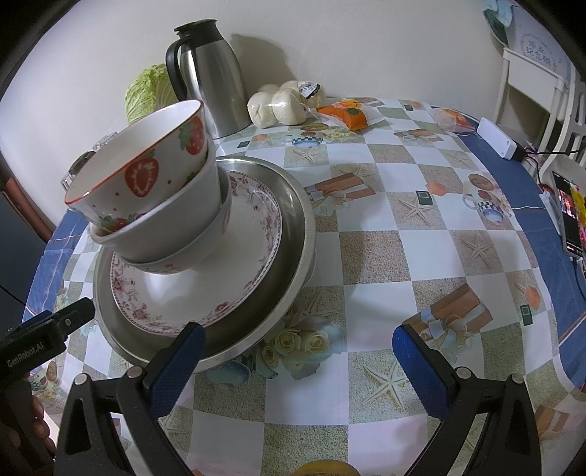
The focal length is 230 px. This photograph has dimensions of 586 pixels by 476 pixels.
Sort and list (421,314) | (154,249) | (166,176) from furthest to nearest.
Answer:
(421,314)
(154,249)
(166,176)

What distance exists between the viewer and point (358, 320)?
18.1cm

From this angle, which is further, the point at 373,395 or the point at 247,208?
the point at 247,208

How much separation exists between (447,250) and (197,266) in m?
0.258

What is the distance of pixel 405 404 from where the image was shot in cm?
13.6

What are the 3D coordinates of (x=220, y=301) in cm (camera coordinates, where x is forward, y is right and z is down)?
(17.0, -6.1, 3.5)

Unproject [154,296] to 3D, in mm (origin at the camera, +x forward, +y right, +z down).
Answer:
(177, -132, 36)

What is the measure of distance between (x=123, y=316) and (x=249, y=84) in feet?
1.792

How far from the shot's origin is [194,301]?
175mm

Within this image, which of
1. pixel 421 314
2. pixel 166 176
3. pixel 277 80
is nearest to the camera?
pixel 166 176

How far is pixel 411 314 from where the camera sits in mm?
177

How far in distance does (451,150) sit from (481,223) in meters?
0.174

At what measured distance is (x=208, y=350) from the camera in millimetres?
130

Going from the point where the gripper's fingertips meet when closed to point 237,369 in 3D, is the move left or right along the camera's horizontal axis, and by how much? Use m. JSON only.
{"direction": "left", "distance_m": 0.051}

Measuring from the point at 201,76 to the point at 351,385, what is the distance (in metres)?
0.515

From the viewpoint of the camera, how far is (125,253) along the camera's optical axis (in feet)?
0.383

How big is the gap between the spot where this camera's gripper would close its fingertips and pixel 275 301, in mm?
25

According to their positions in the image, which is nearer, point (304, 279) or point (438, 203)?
point (304, 279)

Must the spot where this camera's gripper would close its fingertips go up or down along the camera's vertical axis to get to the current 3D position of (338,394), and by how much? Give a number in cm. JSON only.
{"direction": "down", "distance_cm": 7.0}

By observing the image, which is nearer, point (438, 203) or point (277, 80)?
point (438, 203)

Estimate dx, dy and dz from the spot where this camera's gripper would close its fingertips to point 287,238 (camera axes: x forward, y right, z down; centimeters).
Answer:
(4.4, -0.8, -5.2)

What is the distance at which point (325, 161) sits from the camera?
11.93 inches

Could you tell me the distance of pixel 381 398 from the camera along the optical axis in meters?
0.143

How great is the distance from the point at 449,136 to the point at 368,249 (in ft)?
1.155

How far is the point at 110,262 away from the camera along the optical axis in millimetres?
177

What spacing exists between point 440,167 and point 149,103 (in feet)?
1.860

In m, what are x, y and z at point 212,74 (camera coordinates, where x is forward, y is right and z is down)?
(0.297, -0.160, -0.348)
